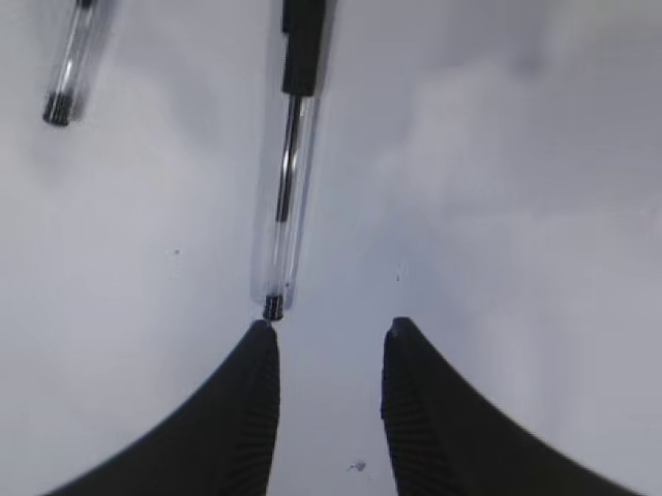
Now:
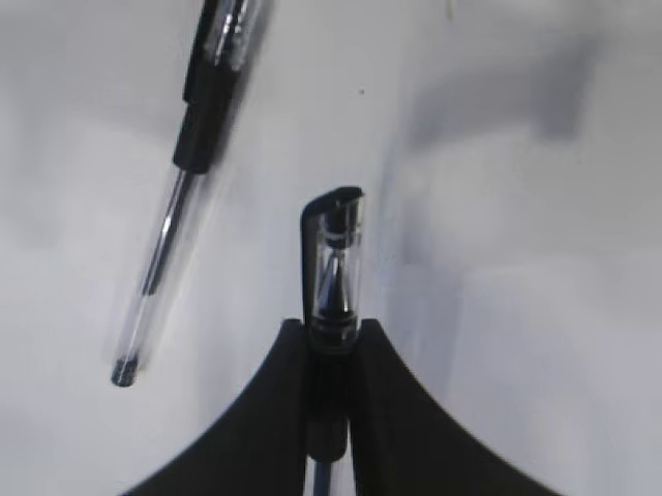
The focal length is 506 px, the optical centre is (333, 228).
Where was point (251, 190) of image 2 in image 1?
out of view
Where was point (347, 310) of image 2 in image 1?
moved
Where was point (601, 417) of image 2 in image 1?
[538, 179]
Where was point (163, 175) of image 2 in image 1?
out of view
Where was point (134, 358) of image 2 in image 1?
[69, 100]
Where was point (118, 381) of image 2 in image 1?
[51, 122]
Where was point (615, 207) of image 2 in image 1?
out of view
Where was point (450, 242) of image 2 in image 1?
out of view
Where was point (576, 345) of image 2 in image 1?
[516, 92]
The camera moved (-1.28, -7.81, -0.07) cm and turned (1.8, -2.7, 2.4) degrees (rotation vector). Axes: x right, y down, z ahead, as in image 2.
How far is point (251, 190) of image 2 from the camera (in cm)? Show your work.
Match in image 1: out of view, so can't triangulate
Depth: about 15.0 cm
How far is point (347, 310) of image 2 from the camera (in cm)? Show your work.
Match in image 1: it moved, so can't triangulate
Depth: about 10.6 cm
